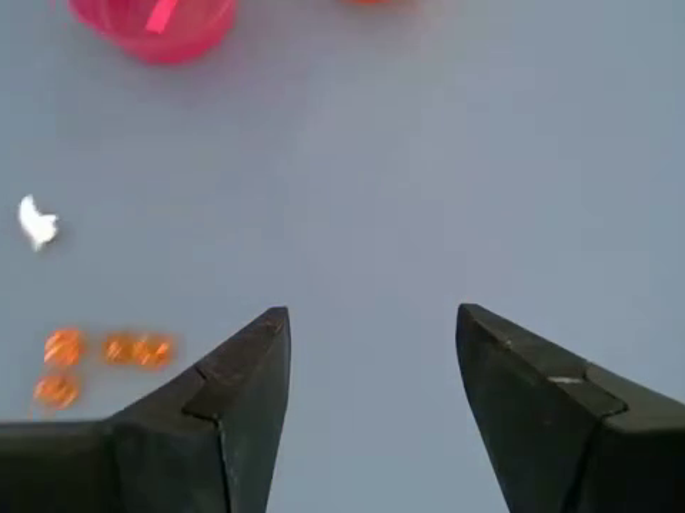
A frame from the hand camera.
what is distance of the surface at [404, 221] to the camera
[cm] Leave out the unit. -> 32.8
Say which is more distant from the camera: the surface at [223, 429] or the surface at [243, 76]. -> surface at [243, 76]
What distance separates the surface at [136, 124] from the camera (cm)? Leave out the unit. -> 31.5
